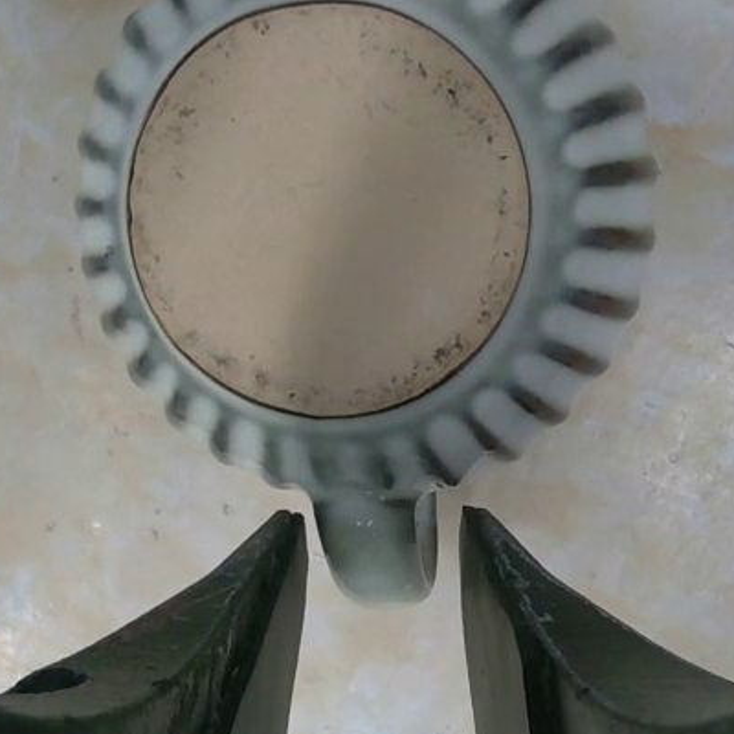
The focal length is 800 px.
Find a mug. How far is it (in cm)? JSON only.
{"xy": [371, 459], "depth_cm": 12.4}
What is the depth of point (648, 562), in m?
0.199
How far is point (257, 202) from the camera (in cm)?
11.3
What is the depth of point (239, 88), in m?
0.110
